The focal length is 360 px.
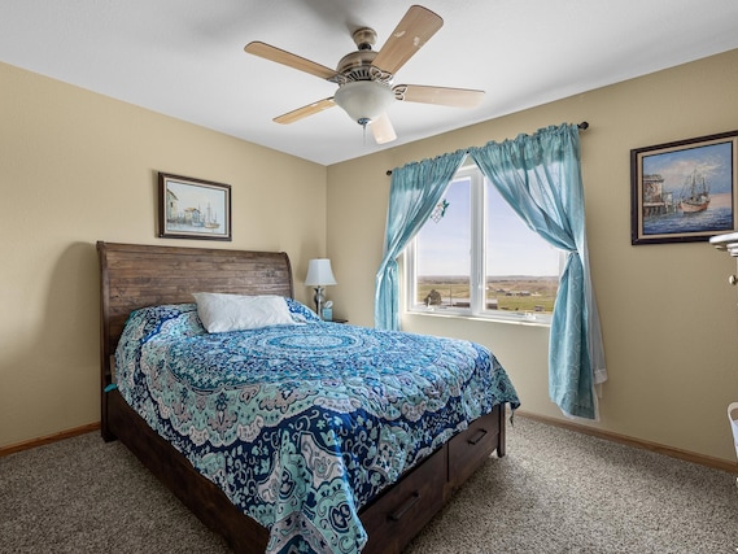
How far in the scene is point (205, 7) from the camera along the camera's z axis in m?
1.85

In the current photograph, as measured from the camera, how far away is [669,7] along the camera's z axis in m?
1.88

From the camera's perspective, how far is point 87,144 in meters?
2.63

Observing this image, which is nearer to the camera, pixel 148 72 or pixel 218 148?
pixel 148 72

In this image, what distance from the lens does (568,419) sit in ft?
9.24

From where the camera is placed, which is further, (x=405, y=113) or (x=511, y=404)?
(x=405, y=113)

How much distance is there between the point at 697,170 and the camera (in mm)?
2311

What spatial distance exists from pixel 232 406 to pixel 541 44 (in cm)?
256

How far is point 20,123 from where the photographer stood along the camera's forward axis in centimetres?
234

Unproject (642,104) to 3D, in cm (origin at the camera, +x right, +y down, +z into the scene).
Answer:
(185, -117, 251)

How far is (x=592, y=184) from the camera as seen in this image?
2.69m

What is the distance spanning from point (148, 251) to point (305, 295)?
70.5 inches

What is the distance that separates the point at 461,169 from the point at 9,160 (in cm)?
342

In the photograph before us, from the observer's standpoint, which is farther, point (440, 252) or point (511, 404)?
point (440, 252)

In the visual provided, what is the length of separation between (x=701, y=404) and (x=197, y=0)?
3.72 metres

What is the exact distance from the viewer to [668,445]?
2434 mm

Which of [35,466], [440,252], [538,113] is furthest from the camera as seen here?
[440,252]

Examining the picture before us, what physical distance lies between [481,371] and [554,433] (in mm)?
1105

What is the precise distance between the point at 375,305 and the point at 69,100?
9.83ft

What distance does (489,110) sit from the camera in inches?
119

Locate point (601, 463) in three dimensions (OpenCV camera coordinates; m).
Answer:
(1.45, 1.17, 2.30)

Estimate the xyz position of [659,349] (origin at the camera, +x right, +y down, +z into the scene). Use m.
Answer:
(1.93, 0.49, 2.47)

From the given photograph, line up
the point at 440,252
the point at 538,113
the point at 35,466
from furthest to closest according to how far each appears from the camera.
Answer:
the point at 440,252
the point at 538,113
the point at 35,466
